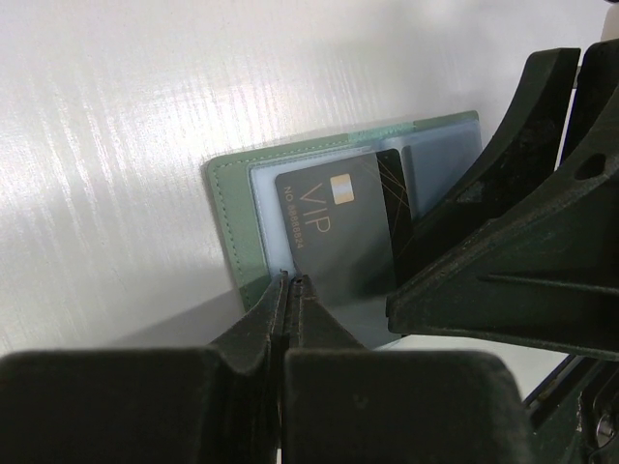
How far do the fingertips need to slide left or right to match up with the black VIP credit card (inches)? 0.8 inches right
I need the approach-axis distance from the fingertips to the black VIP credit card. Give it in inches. approximately 1.2 inches
